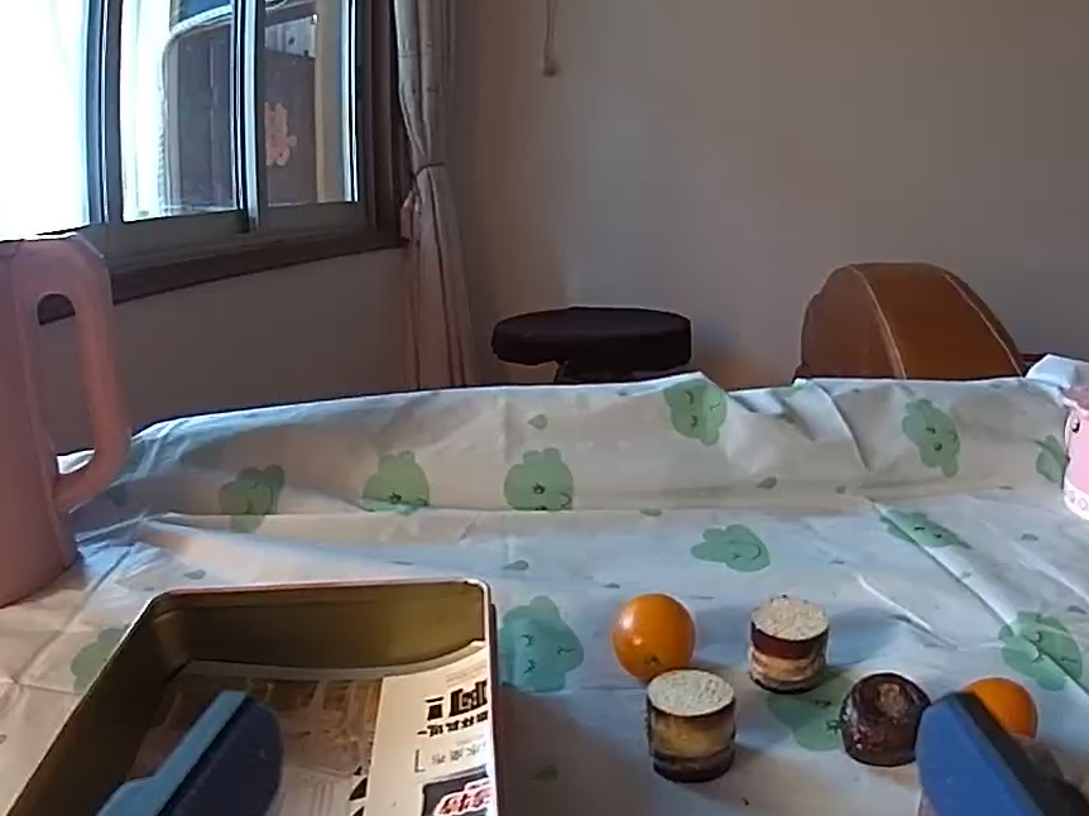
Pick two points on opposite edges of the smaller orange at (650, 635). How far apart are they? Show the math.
Real span ≈ 3.5 cm
Edge pixels: (614, 650), (692, 619)
Apparent span = √((692 - 614)² + (650 - 619)²) = 84 px
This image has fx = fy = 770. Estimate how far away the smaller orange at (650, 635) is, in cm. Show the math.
Distance from the camera = focal length × real span / apparent span = 770 × 3.5 / 84 = 32.1 cm
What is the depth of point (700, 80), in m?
2.331
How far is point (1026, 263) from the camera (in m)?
2.287
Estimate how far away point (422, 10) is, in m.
2.032
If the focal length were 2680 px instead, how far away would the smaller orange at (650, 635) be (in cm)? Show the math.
Distance from the camera = focal length × real span / apparent span = 2680 × 3.5 / 84 = 111.7 cm
